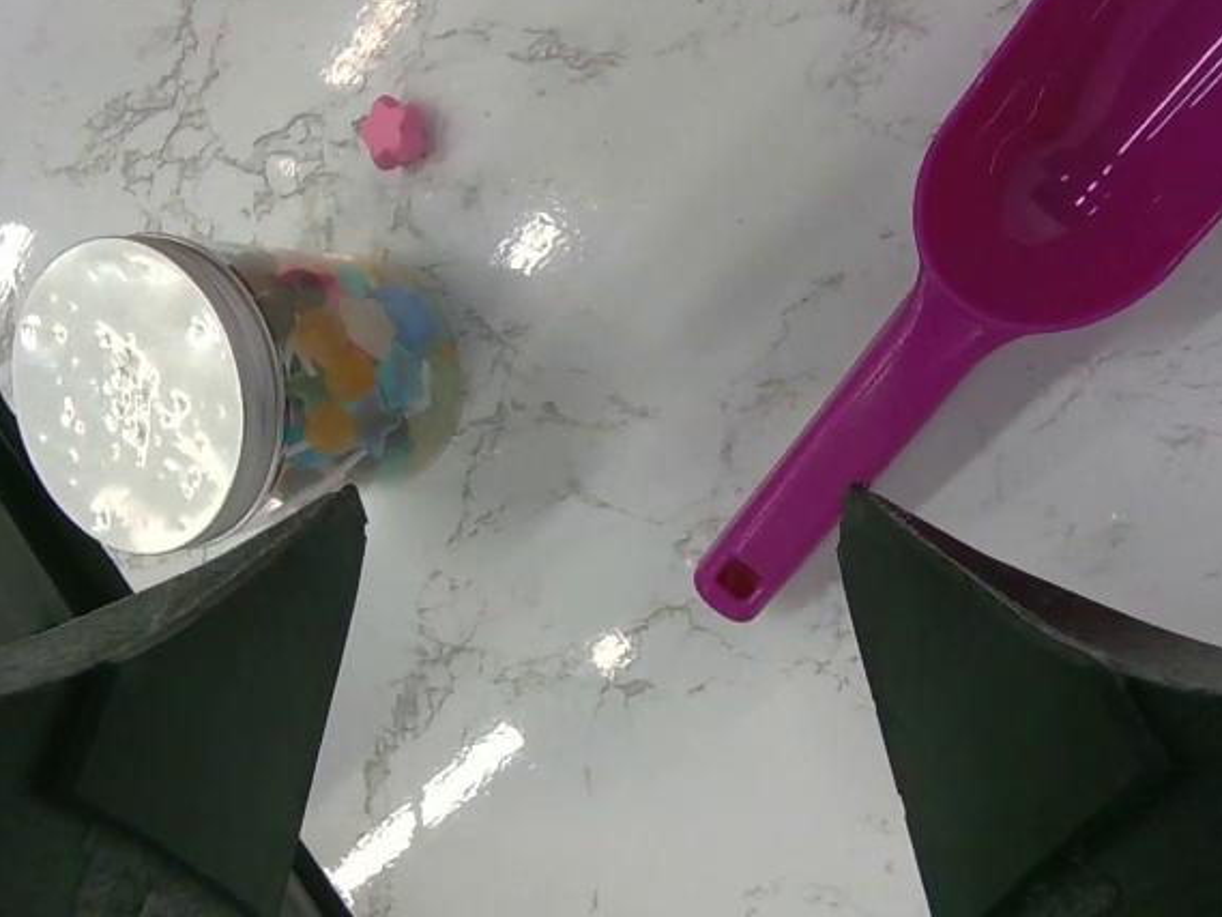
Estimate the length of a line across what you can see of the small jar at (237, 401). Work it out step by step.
True size ≈ 7.5 cm
Edge pixels: (237, 248), (237, 529)
Apparent size = 529 − 248 = 281 px
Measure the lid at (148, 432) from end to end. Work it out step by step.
True size ≈ 8.2 cm
Edge pixels: (148, 237), (148, 552)
Apparent size = 552 − 237 = 315 px
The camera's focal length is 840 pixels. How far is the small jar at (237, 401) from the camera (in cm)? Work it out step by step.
Depth = focal length × true size / apparent size = 840 × 7.5 / 281 = 22.4 cm
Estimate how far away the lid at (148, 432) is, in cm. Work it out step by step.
Depth = focal length × true size / apparent size = 840 × 8.2 / 315 = 21.9 cm
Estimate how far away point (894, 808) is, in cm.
25.2
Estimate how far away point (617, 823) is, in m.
0.29
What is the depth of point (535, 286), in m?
0.28
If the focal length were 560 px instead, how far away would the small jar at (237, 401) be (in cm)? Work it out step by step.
Depth = focal length × true size / apparent size = 560 × 7.5 / 281 = 14.9 cm
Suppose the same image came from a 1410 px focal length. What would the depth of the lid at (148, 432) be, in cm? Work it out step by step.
Depth = focal length × true size / apparent size = 1410 × 8.2 / 315 = 36.7 cm
